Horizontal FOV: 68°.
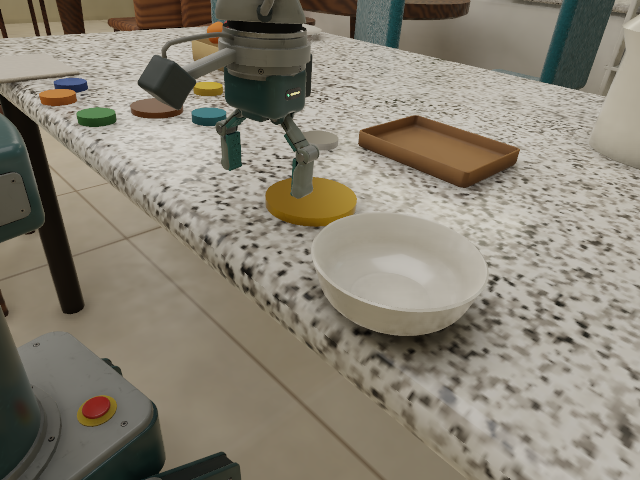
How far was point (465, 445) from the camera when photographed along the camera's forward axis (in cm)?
27.4

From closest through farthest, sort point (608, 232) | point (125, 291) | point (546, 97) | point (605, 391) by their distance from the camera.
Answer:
point (605, 391)
point (608, 232)
point (546, 97)
point (125, 291)

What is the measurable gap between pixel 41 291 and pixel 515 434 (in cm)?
159.1

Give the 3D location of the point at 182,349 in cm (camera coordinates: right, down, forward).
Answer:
(-38.7, 30.8, 133.2)

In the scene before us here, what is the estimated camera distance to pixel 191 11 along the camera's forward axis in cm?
299.7

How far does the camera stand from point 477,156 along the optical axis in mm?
622

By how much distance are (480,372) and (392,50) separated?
1.141 metres

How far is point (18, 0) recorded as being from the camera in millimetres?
5449

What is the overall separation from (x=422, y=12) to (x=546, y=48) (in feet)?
3.554

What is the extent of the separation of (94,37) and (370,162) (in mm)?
942

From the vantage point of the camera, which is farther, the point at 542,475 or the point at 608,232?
the point at 608,232

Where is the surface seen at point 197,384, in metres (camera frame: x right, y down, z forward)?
(-0.319, 0.376, 1.231)

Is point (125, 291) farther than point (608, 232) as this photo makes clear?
Yes

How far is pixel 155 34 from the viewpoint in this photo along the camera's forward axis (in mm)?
1260

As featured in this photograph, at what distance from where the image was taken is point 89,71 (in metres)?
0.891

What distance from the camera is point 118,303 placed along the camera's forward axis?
148.0cm

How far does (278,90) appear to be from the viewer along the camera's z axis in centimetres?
35.0

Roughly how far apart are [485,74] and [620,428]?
0.968 m

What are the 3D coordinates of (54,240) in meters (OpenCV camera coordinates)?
(-0.725, 0.001, 1.293)

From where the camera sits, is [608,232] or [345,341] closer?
[345,341]

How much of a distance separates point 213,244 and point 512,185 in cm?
35.7

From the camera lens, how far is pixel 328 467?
41.64 inches

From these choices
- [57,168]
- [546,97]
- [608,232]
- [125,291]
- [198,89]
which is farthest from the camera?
[57,168]
